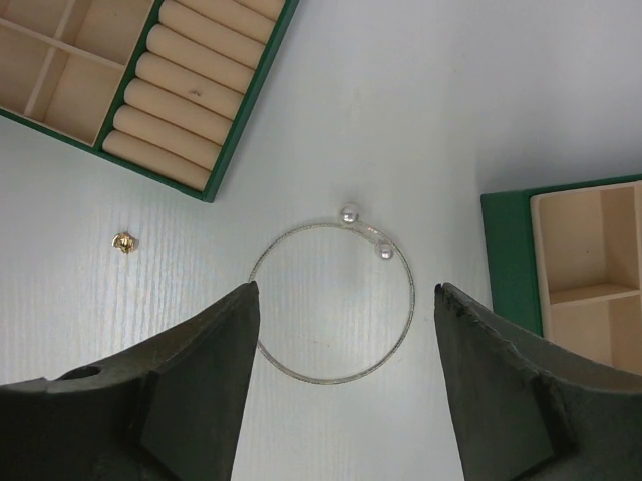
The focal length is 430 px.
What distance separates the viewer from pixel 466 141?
288mm

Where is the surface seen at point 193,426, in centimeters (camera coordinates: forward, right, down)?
(8.8, -2.5, 3.7)

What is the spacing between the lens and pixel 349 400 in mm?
293

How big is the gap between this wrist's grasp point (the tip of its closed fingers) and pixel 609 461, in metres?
0.10

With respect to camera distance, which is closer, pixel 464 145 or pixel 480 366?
pixel 480 366

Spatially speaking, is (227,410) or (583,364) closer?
(583,364)

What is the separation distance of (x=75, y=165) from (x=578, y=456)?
0.30 m

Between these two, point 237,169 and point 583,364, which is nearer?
point 583,364

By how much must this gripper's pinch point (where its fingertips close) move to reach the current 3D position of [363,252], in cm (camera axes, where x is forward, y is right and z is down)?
(13.9, 2.0, -1.0)

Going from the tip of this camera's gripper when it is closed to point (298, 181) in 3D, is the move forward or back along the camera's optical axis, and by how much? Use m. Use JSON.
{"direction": "forward", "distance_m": 0.134}

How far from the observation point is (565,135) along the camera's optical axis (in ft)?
0.96

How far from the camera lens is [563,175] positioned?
0.29 m

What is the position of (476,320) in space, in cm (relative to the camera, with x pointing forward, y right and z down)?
(10.3, 3.8, 1.9)

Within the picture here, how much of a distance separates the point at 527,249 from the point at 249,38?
203 millimetres

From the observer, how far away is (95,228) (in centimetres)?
27.8

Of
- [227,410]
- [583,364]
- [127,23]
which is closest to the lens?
[583,364]

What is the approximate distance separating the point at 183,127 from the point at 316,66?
93 mm

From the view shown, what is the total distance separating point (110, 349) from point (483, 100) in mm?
293

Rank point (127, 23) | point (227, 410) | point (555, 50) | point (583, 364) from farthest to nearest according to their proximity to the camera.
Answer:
point (555, 50)
point (127, 23)
point (227, 410)
point (583, 364)

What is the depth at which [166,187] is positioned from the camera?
27.9cm

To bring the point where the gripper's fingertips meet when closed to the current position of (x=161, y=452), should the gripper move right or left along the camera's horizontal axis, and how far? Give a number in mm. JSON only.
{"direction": "left", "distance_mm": 35}

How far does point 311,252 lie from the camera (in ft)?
0.94

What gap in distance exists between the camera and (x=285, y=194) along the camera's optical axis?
28.4 centimetres

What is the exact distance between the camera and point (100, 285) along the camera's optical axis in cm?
28.0

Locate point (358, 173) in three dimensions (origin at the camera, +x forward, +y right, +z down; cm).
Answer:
(28.6, 2.5, -4.4)

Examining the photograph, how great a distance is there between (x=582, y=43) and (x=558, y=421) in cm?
31.9

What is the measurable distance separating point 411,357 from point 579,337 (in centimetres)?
12.2
